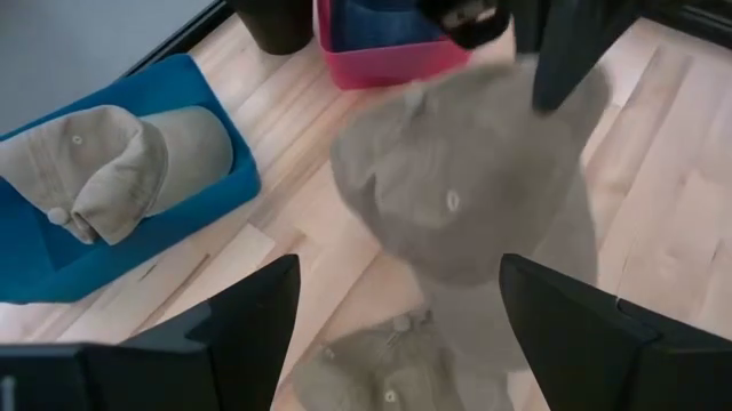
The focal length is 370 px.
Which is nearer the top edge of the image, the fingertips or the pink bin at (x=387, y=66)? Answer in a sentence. The pink bin at (x=387, y=66) is closer to the top edge than the fingertips.
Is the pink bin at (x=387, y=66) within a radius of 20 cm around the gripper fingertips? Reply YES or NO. NO.
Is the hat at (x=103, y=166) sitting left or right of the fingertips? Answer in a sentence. Horizontally, the hat at (x=103, y=166) is offset from the gripper to the left.
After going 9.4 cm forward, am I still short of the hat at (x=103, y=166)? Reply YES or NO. YES.
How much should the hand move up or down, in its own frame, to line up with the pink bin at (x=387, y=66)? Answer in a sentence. The gripper's vertical error to the pink bin at (x=387, y=66), expressed in its own frame, is 6.5 cm up.
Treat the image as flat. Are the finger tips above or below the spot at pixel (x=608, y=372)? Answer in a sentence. In the image, the finger tips are above the spot at pixel (x=608, y=372).
